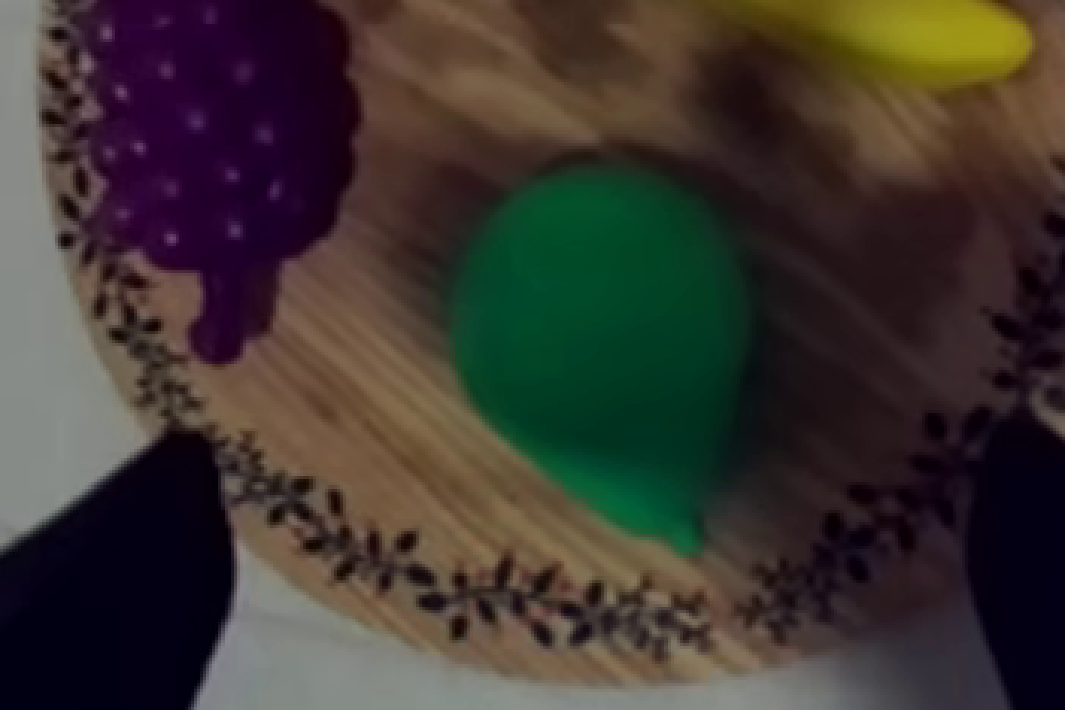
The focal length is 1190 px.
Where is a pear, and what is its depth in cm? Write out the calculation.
Location: (599, 341)
Edges: (553, 482), (655, 174)
Apparent span = sqrt((655 - 553)**2 + (482 - 174)**2) = 324 px
Physical span ~ 6.4 cm
Distance = focal length * physical span / apparent span = 1190 * 6.4 / 324 = 23.5 cm
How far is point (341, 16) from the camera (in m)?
0.287
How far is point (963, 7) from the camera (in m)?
0.223
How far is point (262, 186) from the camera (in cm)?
25.8
